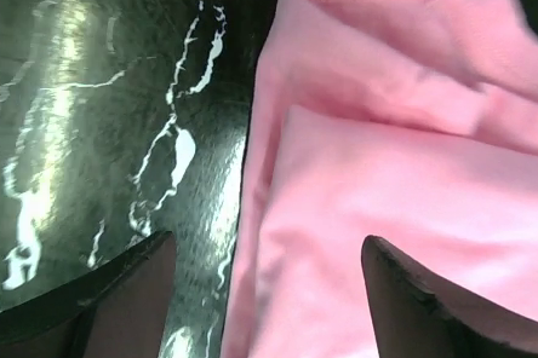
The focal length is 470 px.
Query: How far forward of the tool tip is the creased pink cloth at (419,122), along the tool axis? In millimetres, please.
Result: 57
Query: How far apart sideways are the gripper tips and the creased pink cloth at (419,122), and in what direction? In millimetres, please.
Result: right 58
